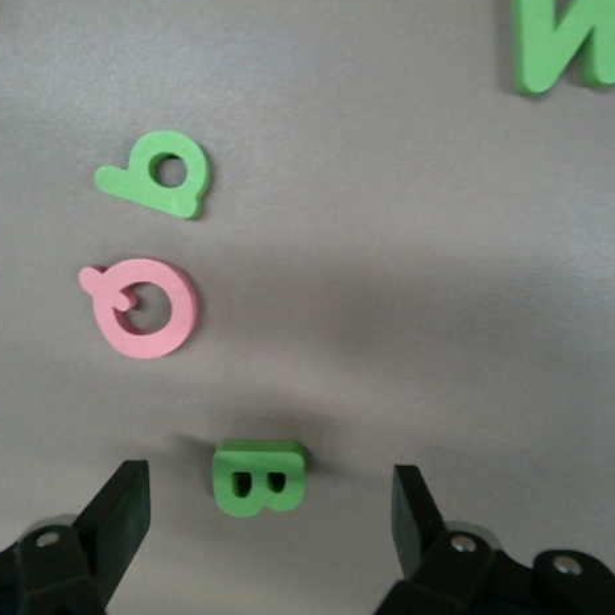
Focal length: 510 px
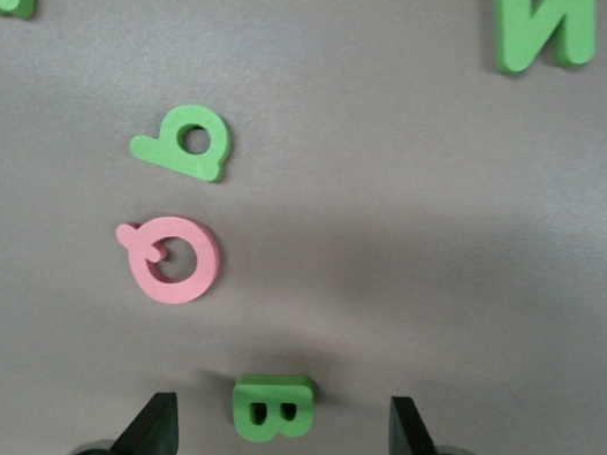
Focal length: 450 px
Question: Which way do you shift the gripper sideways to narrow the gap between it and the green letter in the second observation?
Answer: Right.

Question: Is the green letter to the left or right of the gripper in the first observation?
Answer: Right.

